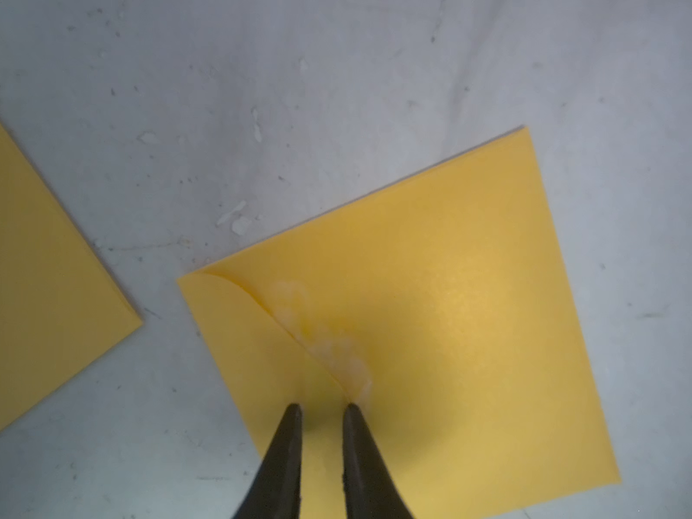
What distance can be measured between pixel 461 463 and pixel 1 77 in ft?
0.605

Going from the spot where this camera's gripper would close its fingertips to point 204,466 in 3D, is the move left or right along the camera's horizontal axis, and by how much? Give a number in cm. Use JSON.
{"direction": "left", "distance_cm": 4.5}

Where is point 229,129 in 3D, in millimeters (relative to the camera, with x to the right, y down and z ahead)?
(-34, -36, 83)

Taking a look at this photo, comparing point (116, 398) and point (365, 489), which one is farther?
point (116, 398)

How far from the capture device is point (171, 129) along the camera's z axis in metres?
0.083

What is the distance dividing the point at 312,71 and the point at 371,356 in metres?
0.082

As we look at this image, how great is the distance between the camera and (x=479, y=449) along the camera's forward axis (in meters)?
0.101

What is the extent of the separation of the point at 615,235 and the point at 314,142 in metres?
0.090

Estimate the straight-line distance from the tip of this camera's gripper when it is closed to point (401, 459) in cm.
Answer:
2.9

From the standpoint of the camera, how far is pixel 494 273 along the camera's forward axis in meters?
0.091

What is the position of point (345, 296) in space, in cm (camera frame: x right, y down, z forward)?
(-0.1, 1.1, 9.2)

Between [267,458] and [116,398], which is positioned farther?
[116,398]

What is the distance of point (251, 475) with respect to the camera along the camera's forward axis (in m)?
0.104

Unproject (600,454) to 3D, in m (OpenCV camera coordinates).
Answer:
(0.082, 0.059, 0.102)

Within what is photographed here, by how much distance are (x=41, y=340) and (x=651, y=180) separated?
0.196 m

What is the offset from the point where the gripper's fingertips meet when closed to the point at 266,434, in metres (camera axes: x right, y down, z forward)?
(-0.021, 0.008, 0.005)

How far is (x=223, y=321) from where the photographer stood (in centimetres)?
9.3

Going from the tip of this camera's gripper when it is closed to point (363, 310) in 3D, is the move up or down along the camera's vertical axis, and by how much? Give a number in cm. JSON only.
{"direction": "up", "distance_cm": 3.4}

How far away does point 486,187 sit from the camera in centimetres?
8.7

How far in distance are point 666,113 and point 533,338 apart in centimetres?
6.6

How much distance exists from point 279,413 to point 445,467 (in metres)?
0.059

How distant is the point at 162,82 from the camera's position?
0.080 m

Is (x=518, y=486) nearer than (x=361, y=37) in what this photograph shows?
No

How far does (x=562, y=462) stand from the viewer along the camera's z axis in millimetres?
102

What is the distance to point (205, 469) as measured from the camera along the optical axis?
103 mm
